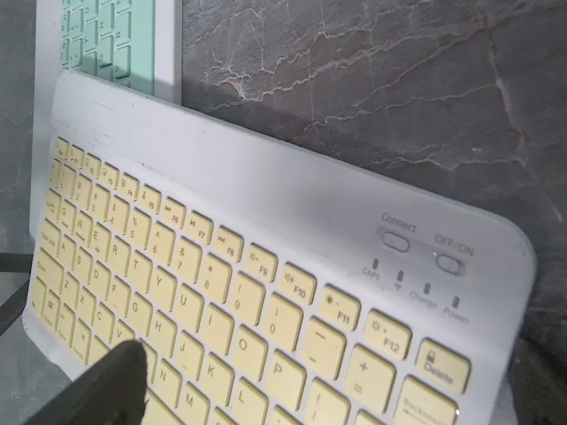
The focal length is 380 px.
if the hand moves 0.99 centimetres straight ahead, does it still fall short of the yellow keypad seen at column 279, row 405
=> yep
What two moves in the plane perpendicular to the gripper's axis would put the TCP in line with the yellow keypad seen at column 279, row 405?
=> left: 0.7 inches; down: 2.0 inches
